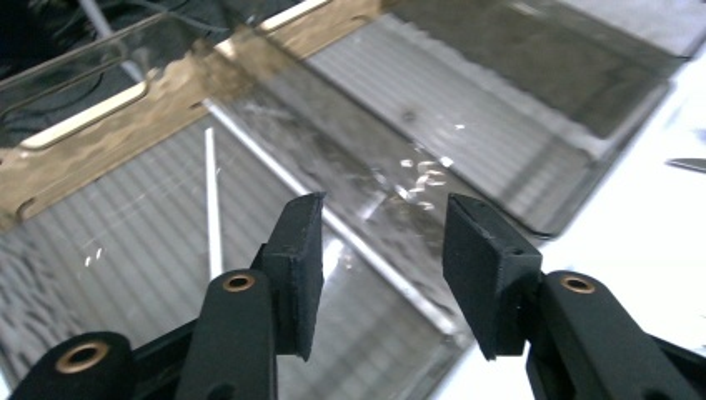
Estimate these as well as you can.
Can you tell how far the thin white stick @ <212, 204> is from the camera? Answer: 9.6 in or so.
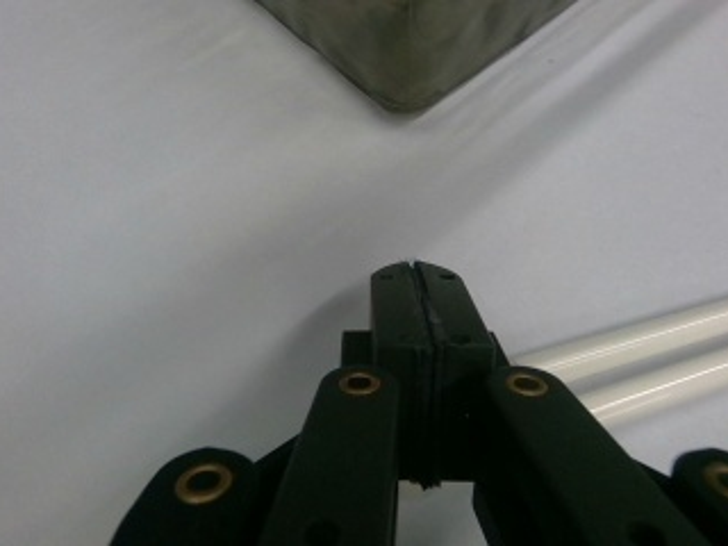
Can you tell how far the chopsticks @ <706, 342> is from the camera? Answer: 4.4 in or so.
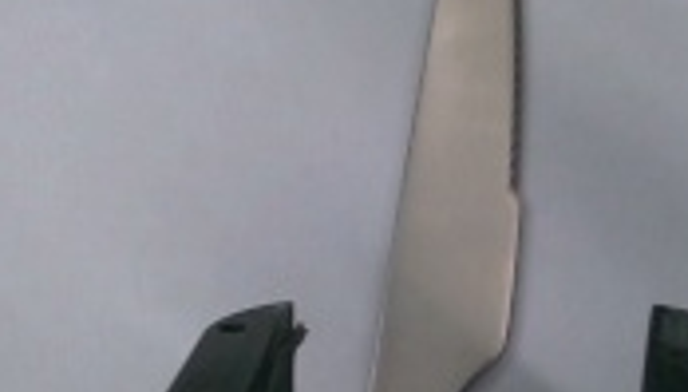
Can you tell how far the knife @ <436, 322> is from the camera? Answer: 5.5 in or so.
